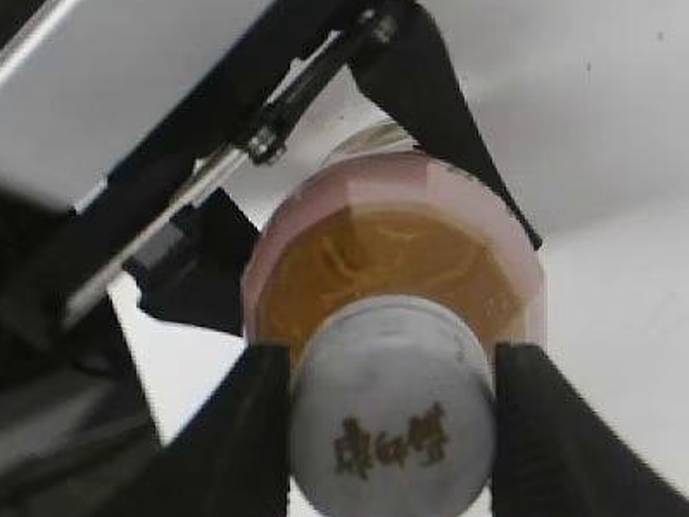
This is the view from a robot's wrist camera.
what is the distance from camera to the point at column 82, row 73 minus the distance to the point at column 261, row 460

Just about 2 cm.

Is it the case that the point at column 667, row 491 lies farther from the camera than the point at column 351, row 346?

no

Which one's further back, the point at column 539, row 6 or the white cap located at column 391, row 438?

The point at column 539, row 6 is farther.

